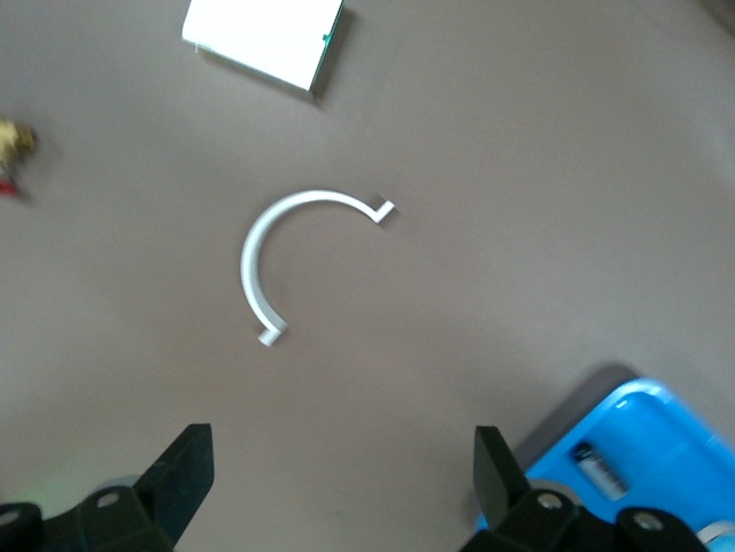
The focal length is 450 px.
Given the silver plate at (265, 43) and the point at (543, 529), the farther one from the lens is the silver plate at (265, 43).
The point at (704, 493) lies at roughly 51cm from the camera.
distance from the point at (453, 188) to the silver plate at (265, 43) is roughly 23cm
